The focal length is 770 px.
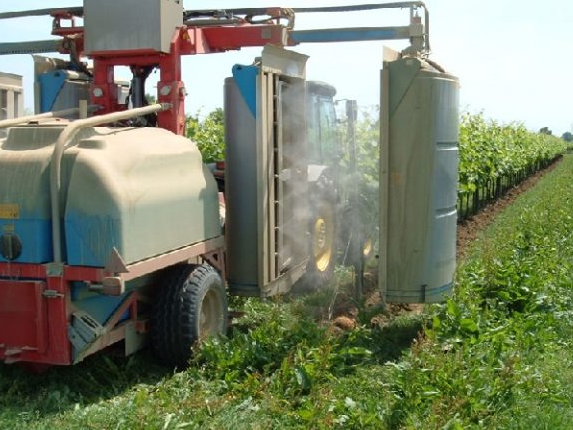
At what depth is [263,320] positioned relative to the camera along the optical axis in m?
7.26

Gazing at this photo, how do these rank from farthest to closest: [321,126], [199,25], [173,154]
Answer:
[321,126], [199,25], [173,154]

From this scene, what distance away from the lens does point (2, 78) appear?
24.0 ft

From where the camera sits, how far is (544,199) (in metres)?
18.6

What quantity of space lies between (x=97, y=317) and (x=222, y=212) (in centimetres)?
206

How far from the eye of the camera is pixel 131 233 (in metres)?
5.19

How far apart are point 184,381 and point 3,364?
1.41 m

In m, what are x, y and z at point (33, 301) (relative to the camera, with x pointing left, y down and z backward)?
(1.72, 0.59, -5.21)

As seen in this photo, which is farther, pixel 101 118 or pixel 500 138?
pixel 500 138

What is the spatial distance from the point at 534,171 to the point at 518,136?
37.2 ft

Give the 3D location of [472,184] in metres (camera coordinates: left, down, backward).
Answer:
(-3.82, -0.63, -15.86)

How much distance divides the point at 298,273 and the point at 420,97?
2.23m

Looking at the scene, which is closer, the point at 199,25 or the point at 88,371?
the point at 88,371

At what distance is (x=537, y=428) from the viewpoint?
4619 millimetres

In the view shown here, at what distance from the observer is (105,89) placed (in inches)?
272

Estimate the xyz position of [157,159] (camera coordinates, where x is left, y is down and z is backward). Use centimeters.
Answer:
(95, -41, -566)

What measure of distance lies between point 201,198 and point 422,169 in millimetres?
1950

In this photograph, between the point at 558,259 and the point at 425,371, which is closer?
the point at 425,371

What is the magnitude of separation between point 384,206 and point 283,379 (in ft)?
6.65

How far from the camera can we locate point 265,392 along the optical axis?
17.4 feet

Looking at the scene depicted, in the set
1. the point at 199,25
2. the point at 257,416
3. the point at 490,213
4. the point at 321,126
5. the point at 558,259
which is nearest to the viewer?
the point at 257,416

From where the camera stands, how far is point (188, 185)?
6.07 m

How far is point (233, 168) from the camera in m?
6.66
